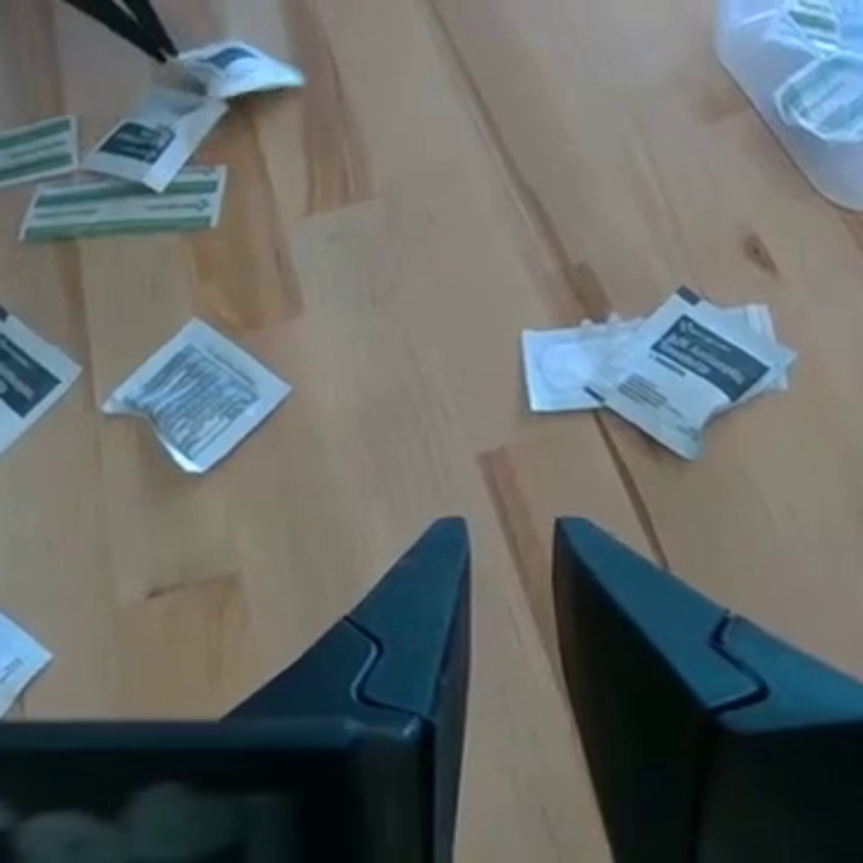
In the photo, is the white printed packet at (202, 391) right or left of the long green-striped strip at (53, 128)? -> right
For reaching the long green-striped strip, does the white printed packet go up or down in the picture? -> up
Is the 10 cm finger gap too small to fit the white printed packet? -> no
